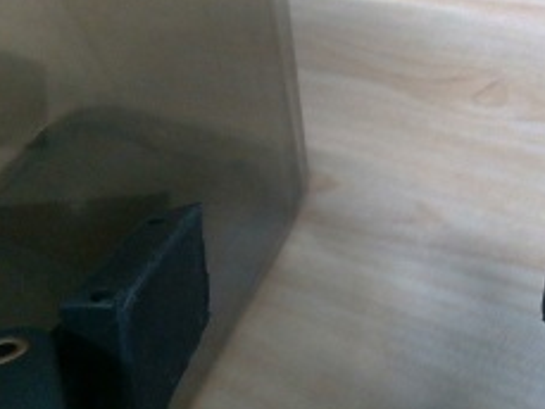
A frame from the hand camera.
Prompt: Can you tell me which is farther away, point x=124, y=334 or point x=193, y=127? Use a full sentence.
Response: Comparing point x=124, y=334 with point x=193, y=127, the object at greater depth is point x=193, y=127.

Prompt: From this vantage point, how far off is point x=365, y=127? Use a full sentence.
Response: From where the picture was taken, point x=365, y=127 is about 189 mm away.

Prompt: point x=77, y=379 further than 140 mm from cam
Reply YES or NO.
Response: NO.

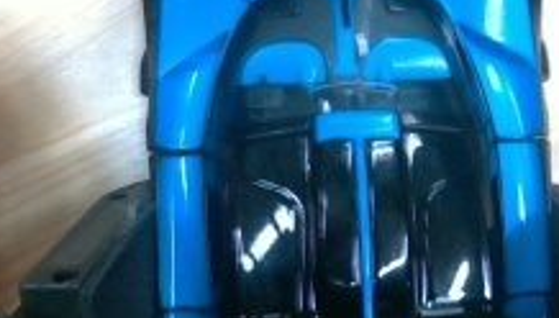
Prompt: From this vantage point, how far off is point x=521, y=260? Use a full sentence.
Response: From where the picture was taken, point x=521, y=260 is about 81 mm away.

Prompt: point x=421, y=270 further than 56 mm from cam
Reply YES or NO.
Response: YES.

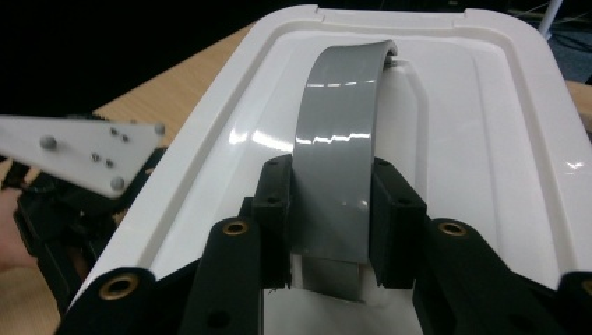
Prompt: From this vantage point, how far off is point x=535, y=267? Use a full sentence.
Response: From where the picture was taken, point x=535, y=267 is about 97 mm away.

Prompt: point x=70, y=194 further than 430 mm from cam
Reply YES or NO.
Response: NO.

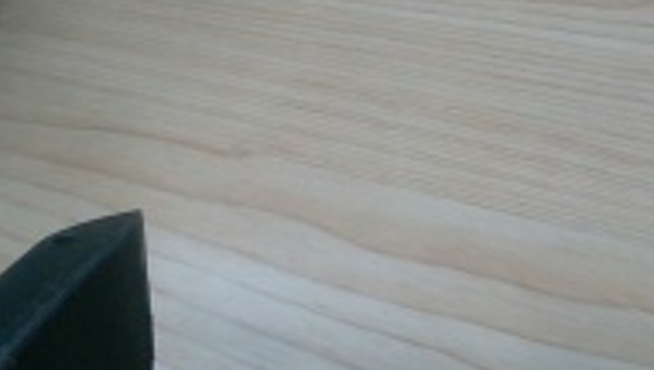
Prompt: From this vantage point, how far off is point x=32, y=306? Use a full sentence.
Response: From where the picture was taken, point x=32, y=306 is about 73 mm away.

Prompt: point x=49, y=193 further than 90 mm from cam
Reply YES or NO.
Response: YES.

